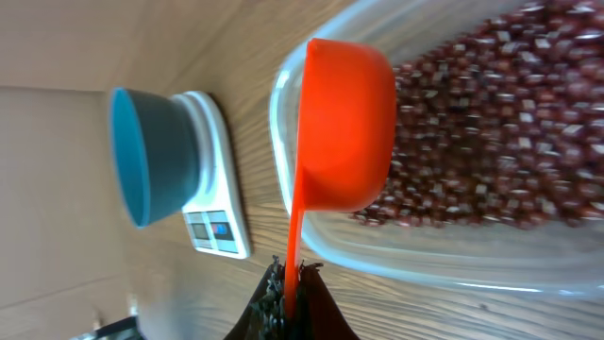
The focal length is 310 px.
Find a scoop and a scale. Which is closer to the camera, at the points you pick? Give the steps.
Scoop: pixel (346, 118), depth ≈ 9.2 cm
Scale: pixel (212, 212), depth ≈ 39.2 cm
Compare the depths: 9.2 < 39.2
Closer: scoop
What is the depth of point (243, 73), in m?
0.340
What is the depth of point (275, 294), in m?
0.072
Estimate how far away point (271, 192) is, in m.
0.325
